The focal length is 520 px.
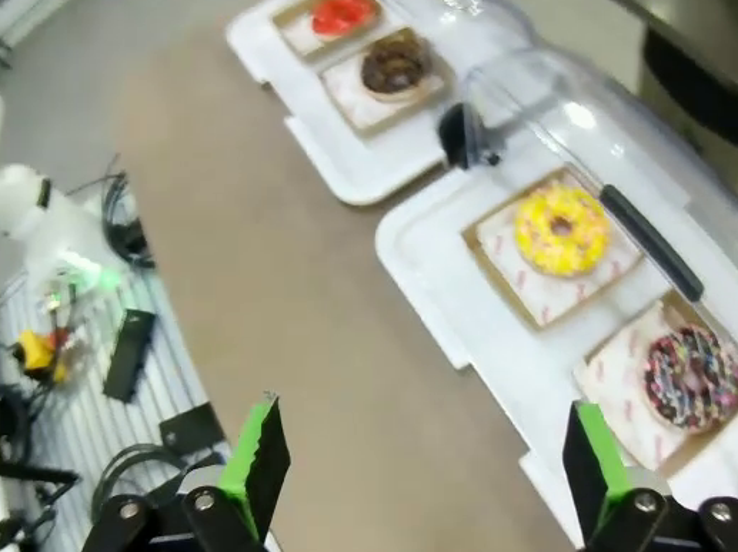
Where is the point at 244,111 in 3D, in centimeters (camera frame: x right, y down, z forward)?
(-18.0, -23.6, 71.0)

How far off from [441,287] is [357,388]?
5.23 inches

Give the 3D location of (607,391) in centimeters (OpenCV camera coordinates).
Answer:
(21.5, 10.5, 42.9)

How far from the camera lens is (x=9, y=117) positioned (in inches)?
103.47

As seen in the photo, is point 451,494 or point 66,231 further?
point 66,231

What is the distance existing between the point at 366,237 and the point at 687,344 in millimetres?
352

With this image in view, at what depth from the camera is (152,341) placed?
0.779m

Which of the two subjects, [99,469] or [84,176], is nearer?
[99,469]

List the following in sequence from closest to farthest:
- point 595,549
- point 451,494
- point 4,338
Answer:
point 595,549 → point 451,494 → point 4,338

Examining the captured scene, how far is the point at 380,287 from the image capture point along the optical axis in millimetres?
547

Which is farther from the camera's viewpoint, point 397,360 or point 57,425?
point 57,425

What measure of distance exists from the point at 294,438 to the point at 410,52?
490mm

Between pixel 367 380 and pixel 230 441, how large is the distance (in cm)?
16.4

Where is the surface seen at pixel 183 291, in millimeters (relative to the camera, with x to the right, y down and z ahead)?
(-229, 19, 613)

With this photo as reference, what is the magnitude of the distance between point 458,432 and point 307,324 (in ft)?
0.646

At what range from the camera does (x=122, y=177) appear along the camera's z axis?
879 millimetres

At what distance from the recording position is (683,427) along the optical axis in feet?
1.250

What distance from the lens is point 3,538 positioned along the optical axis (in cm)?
62.4

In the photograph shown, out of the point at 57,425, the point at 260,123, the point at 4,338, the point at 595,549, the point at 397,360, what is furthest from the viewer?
the point at 4,338

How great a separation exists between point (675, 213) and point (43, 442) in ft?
3.185

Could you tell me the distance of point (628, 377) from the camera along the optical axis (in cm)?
42.9

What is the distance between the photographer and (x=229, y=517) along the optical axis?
0.089 m

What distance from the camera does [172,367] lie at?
2.456 ft
